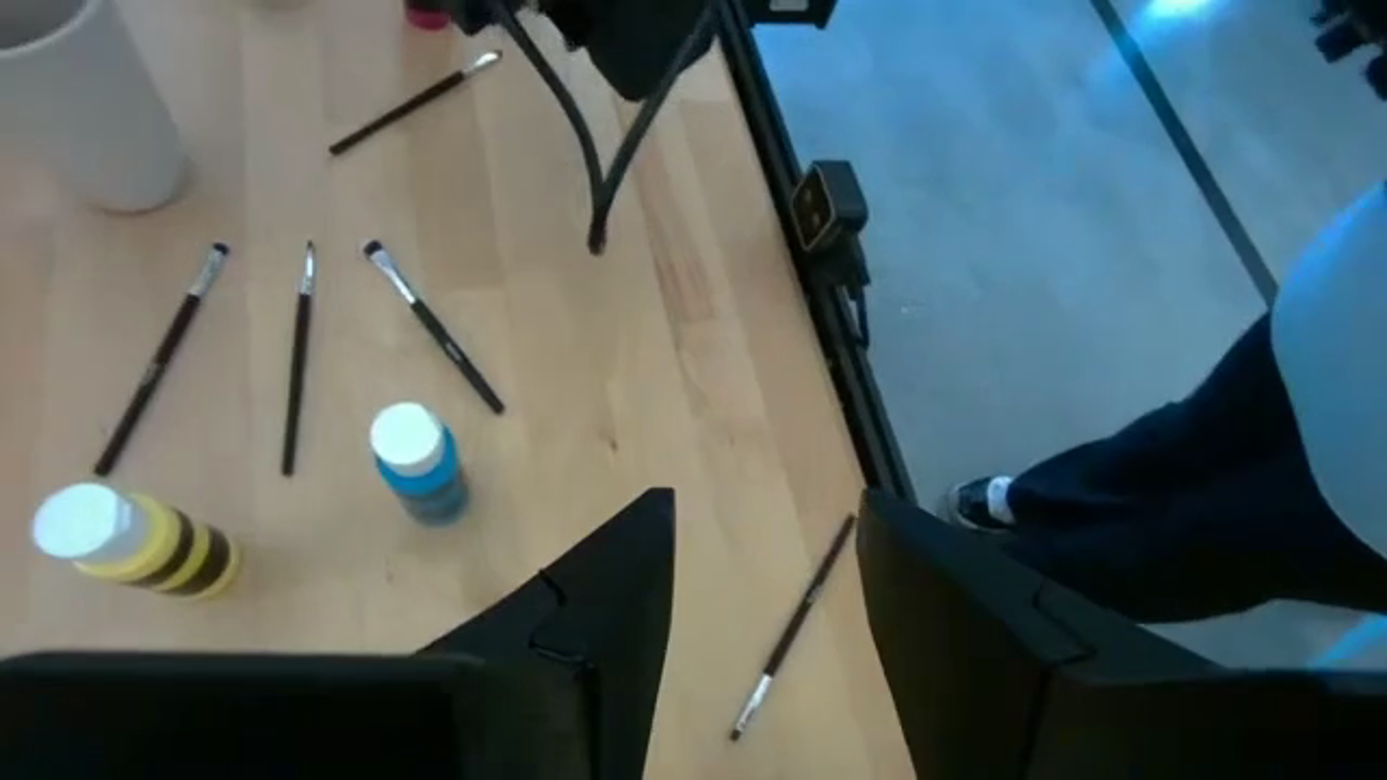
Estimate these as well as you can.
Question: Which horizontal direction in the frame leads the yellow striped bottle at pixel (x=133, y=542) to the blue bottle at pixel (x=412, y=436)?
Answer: right

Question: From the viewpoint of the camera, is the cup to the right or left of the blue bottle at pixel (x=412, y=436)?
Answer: left

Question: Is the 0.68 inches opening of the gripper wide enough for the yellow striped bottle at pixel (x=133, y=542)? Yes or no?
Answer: No.

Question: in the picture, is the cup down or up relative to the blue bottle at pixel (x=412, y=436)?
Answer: up

